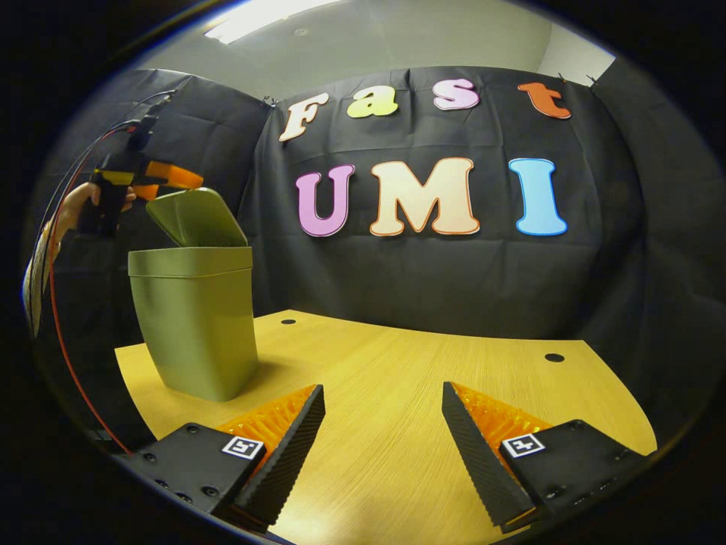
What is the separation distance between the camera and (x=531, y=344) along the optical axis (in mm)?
539

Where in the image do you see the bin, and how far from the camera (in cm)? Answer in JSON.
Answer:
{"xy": [196, 318], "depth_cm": 28.5}

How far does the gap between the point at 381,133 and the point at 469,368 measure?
2.909ft

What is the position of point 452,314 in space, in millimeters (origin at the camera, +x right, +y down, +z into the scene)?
(272, 140, 705)

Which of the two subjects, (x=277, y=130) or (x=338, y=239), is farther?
(x=277, y=130)

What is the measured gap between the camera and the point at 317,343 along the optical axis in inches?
24.88

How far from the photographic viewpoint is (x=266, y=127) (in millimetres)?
1062

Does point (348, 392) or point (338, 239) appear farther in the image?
point (338, 239)

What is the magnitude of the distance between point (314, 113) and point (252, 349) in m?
1.143

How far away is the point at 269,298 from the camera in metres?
1.116

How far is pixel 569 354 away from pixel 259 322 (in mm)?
998

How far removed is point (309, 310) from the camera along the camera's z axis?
0.991 m

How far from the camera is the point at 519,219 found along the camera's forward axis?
1.931 feet

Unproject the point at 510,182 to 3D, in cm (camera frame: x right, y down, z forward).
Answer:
(42.0, -31.5, 59.0)

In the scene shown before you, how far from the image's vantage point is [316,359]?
529mm

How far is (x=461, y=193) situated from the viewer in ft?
2.180

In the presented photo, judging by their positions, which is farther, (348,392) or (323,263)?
(323,263)

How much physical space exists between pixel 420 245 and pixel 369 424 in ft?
1.935
